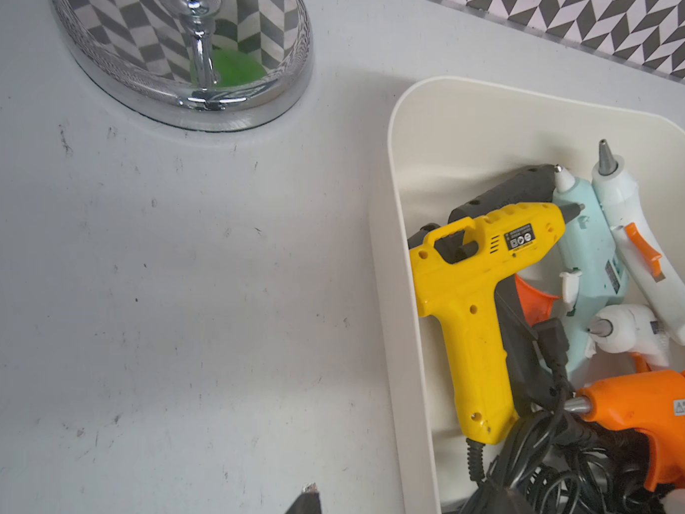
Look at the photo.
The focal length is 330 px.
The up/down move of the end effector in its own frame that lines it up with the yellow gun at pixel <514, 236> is 0.027 m up.
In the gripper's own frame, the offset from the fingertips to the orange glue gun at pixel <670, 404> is 0.184 m to the right, 0.063 m down and 0.095 m forward.
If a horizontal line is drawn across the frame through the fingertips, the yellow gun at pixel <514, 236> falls above it.
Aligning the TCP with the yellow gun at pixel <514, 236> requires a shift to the right.
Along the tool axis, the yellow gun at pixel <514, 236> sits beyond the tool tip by 0.134 m.
